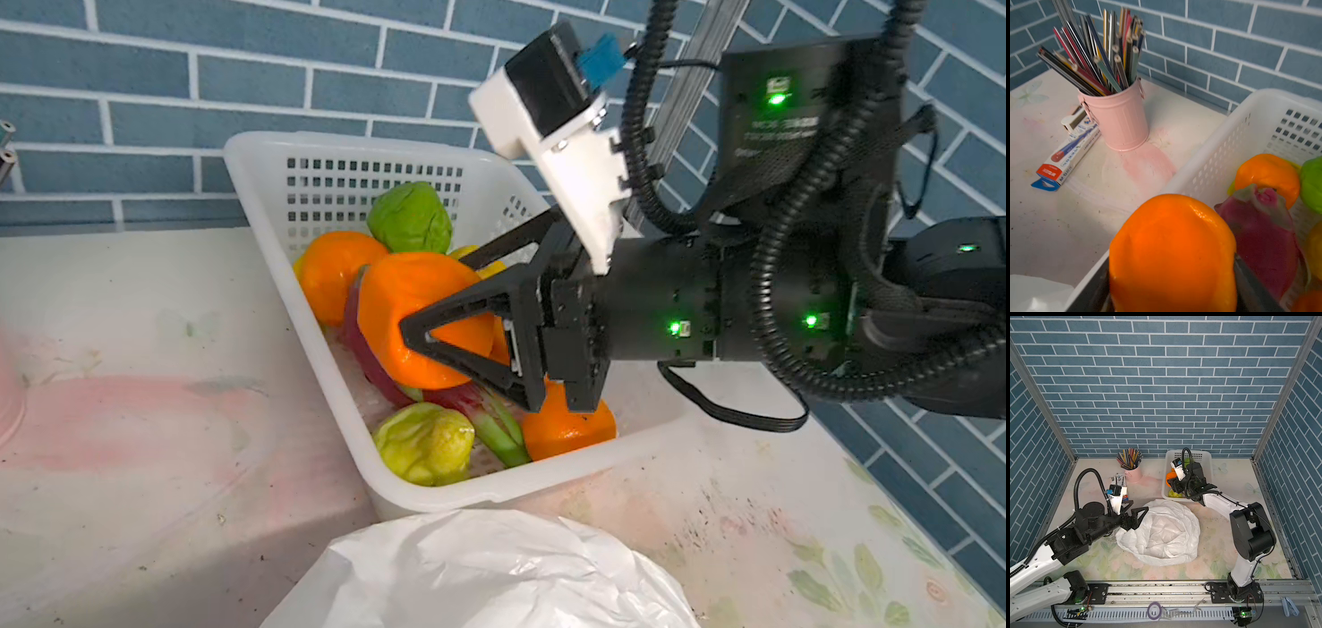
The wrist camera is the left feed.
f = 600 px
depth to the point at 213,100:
22 inches
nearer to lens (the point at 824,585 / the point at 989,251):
The point at 989,251
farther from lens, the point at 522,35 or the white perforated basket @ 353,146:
The point at 522,35
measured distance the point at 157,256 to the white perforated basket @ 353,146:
7 inches
